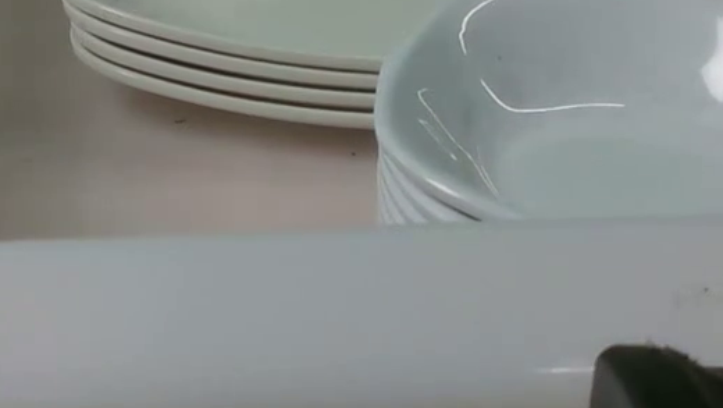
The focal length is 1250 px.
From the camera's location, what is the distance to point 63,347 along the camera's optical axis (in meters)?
0.142

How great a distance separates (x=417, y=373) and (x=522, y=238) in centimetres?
2.6

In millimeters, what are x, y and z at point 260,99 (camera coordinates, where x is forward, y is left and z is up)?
(405, 32, 34)

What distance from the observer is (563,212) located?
1.073ft

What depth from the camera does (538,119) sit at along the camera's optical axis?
0.353 metres

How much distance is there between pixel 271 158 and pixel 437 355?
0.285 m

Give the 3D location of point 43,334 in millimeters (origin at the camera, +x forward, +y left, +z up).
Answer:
(144, 37, -15)

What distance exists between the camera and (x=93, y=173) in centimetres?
41.4

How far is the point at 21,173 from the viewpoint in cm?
41.3

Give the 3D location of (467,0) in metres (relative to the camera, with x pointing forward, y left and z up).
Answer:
(0.357, -0.030, 0.057)

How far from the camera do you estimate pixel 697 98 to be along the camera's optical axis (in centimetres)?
35.4

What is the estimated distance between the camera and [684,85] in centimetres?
35.5

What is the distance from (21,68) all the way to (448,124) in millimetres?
202

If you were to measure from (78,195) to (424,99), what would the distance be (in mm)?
129

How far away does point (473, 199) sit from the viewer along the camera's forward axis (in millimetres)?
299

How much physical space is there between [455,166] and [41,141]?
166mm

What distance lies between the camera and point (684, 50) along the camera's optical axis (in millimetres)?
357

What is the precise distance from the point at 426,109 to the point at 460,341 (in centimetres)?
19.9
